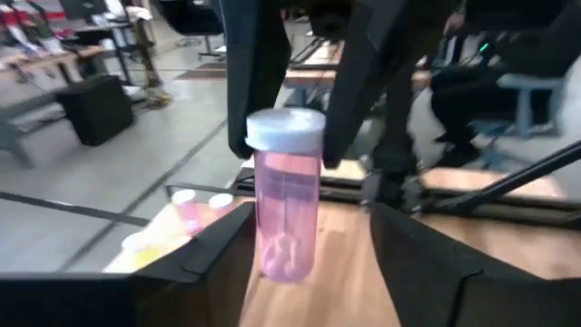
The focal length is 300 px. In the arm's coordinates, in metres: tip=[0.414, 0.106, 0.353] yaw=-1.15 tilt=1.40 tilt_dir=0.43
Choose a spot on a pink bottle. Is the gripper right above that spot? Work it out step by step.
Pink bottle: pixel (285, 130)
Where the gripper would land: (319, 217)
Error right in the picture: about -0.010 m
Error up in the picture: about 0.003 m
Picture right, in the arm's axes = (cos(yaw), sin(yaw)) = (cos(-1.15), sin(-1.15)) = (0.408, -0.913)
Picture up, in the arm's axes = (-sin(yaw), cos(yaw)) = (0.913, 0.408)
Move = error right * picture right + error up * picture up = -0.010 * (0.408, -0.913) + 0.003 * (0.913, 0.408) = (-0.001, 0.010) m
Goal = tip + move = (0.414, 0.106) + (-0.001, 0.010) = (0.413, 0.116) m
Distance to move = sqrt((-0.001)^2 + 0.010^2) = 0.010 m
Lined up (within 0.02 m)? 0.010 < 0.02, so yes
